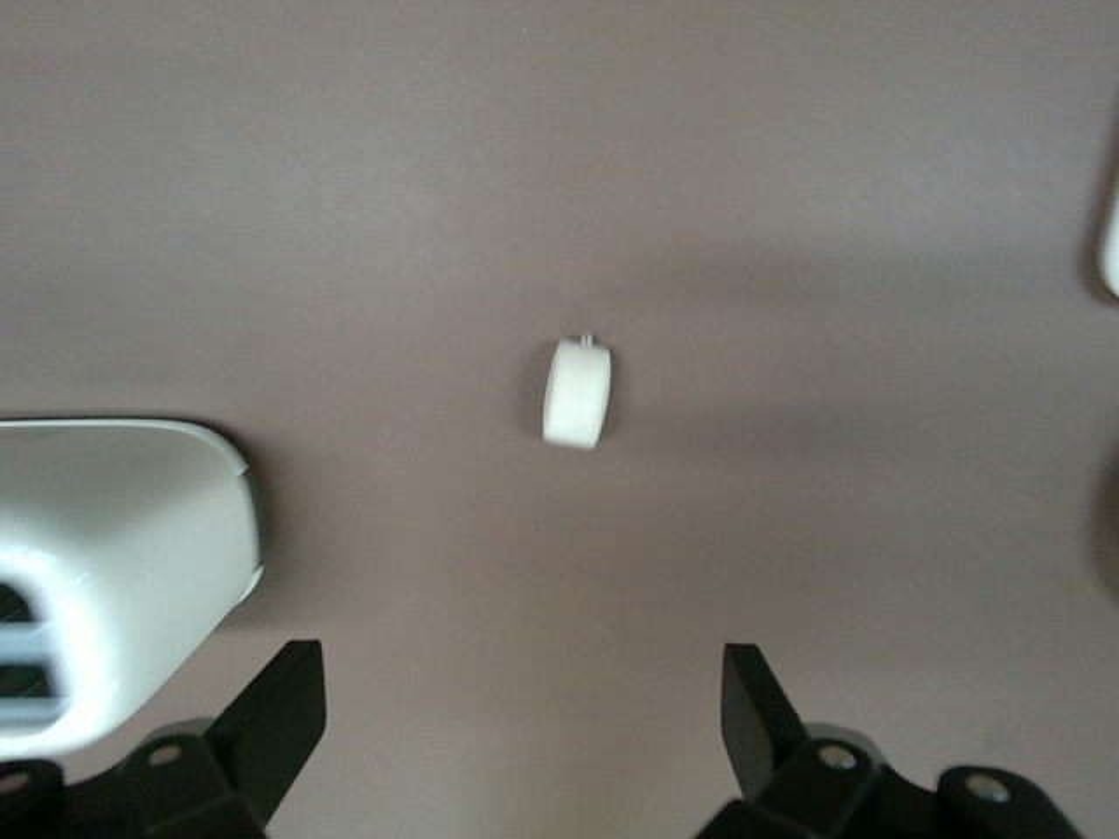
From one end to the other, the bun at [577, 392] is roughly 7 cm.
In camera coordinates, the bun at [577, 392] has a depth of 41 cm.
In reality, the bun at [577, 392] is 4 cm wide.
